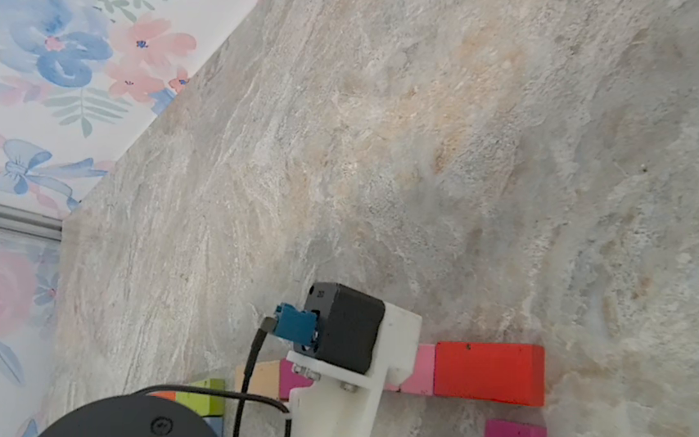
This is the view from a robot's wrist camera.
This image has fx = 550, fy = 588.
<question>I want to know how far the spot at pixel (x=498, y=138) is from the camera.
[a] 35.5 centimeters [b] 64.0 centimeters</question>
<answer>a</answer>
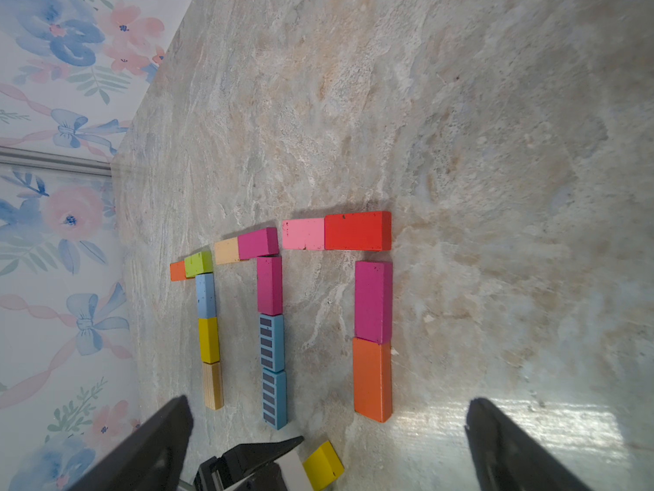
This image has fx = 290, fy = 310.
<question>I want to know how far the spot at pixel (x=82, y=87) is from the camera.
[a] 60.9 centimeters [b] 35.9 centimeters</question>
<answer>a</answer>
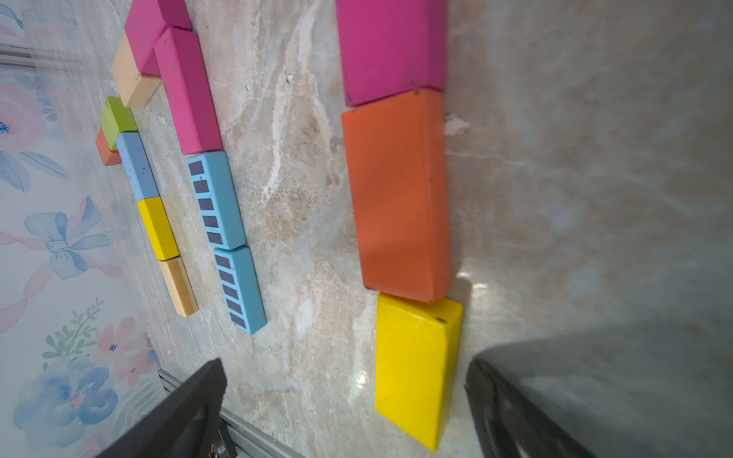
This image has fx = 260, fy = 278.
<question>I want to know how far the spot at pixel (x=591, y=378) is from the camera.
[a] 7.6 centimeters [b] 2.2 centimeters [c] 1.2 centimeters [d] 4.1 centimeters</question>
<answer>a</answer>
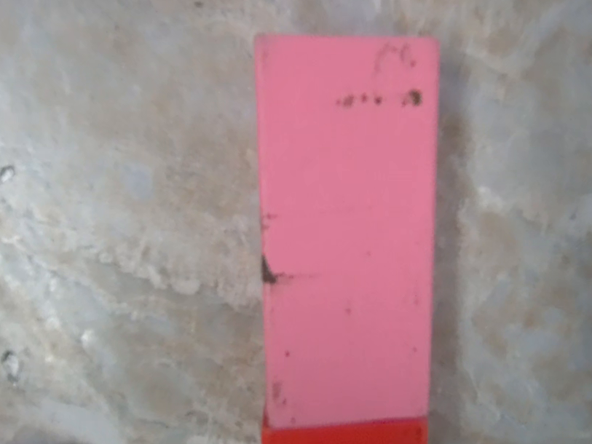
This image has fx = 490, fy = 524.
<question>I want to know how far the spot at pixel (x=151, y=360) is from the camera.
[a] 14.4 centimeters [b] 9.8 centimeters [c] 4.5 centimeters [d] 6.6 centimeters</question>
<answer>b</answer>
